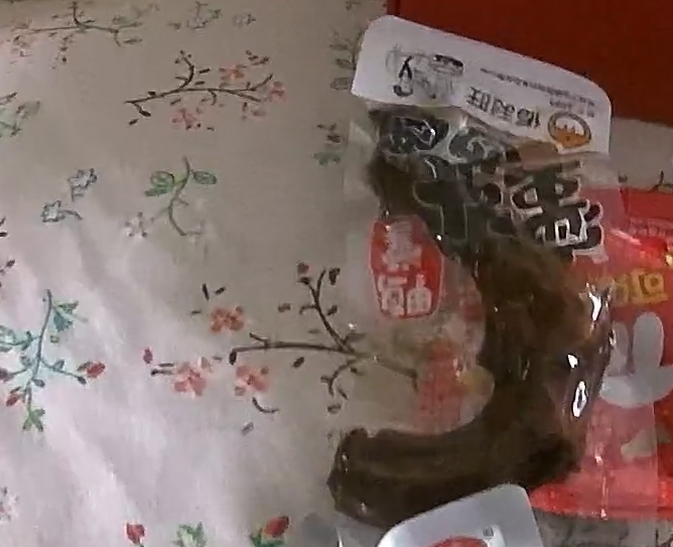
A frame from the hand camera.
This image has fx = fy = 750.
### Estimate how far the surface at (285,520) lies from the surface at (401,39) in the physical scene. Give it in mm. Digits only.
144

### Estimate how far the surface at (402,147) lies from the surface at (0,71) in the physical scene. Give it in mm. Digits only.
181

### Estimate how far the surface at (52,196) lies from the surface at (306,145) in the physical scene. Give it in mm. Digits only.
83

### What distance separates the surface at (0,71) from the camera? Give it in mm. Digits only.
282

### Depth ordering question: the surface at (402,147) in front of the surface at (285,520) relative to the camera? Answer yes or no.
no

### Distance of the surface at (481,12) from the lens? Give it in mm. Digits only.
236

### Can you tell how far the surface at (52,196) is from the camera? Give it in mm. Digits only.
233

